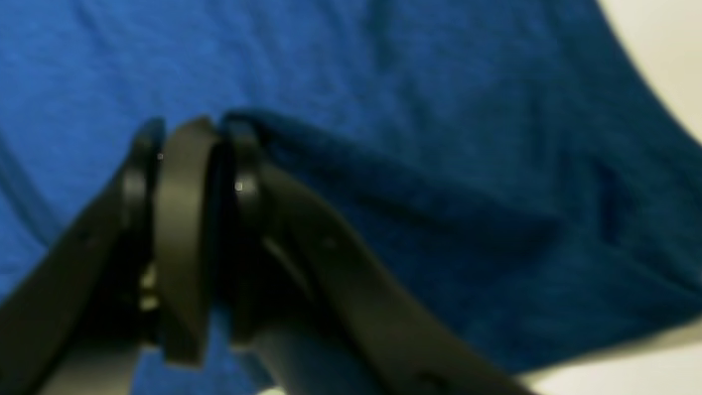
From the viewpoint, the point at (376, 214) is farther than the point at (189, 201) by approximately 0.11m.
From the viewpoint, the point at (92, 72) is farther than the point at (553, 8) by approximately 0.06m.
From the viewpoint, the point at (108, 127) is farther than the point at (681, 30) by approximately 0.06m.
The point at (92, 72) and the point at (189, 201) sit about 0.23m from each other.
